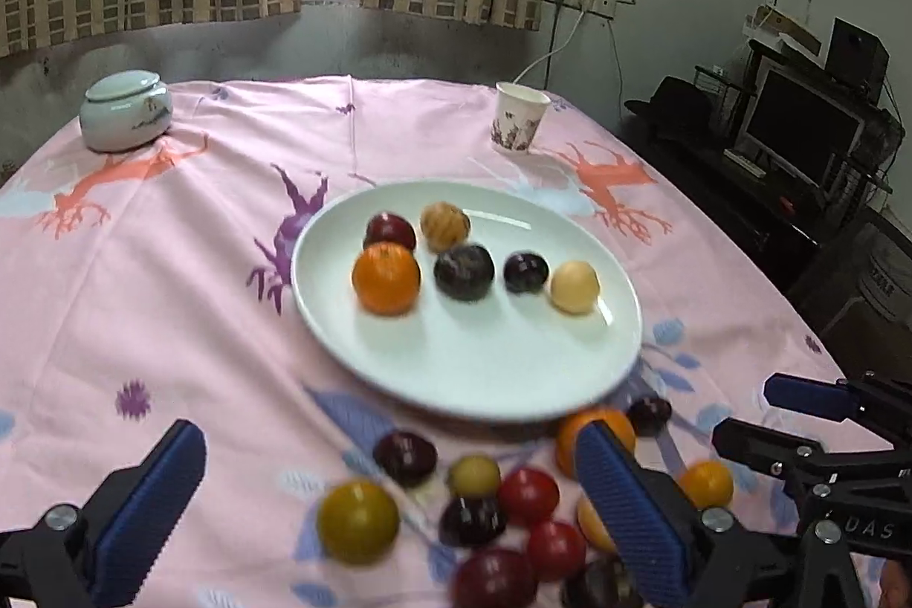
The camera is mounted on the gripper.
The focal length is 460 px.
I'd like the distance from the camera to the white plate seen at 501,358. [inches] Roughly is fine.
The camera is 12 in from the white plate seen at 501,358.

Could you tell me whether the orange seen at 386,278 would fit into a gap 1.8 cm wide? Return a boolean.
False

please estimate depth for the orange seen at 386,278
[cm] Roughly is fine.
30 cm or so.

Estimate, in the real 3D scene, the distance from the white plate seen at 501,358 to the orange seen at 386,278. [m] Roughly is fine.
I'd say 0.09 m.

